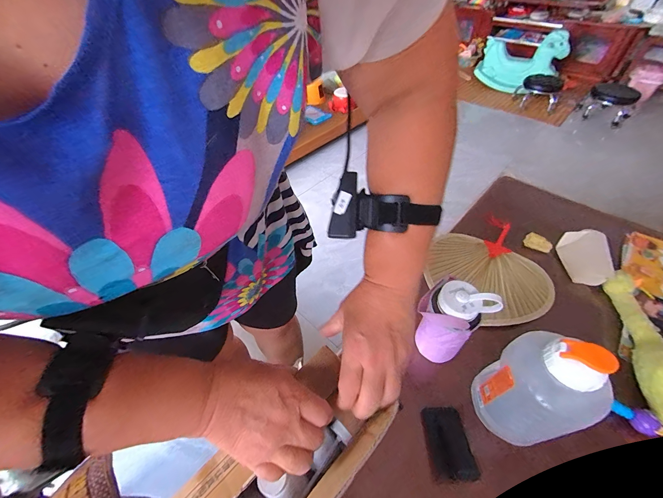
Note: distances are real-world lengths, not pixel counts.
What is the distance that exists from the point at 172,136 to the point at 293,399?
23.8cm

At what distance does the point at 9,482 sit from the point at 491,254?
119.5 centimetres

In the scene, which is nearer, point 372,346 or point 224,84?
point 224,84

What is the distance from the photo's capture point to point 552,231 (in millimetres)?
776

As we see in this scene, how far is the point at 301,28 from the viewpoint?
164mm

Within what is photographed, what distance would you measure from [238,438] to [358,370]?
124mm

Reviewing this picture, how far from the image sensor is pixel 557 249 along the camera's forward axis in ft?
2.44

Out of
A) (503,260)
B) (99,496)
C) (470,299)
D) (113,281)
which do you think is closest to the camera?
(113,281)

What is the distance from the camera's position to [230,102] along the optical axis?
0.18 meters

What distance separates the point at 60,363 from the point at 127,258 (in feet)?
0.29

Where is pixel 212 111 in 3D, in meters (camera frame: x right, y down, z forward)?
(-0.074, -0.085, 0.177)

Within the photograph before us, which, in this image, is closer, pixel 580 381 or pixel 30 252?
pixel 30 252

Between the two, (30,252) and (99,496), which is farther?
(99,496)

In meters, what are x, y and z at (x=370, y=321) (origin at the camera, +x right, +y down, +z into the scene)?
(0.040, 0.074, 0.292)

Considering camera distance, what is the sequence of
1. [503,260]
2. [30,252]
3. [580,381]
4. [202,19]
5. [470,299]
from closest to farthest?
[202,19] < [30,252] < [580,381] < [470,299] < [503,260]

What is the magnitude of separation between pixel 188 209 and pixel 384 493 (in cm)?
52.6

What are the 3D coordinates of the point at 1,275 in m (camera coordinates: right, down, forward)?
(-0.195, 0.016, 0.169)

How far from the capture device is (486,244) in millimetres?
756

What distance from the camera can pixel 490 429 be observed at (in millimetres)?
494

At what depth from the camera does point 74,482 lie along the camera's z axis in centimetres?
55.3

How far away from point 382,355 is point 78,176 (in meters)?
0.27

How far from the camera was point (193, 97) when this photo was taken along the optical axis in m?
0.17

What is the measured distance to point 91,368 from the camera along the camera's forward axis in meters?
0.22
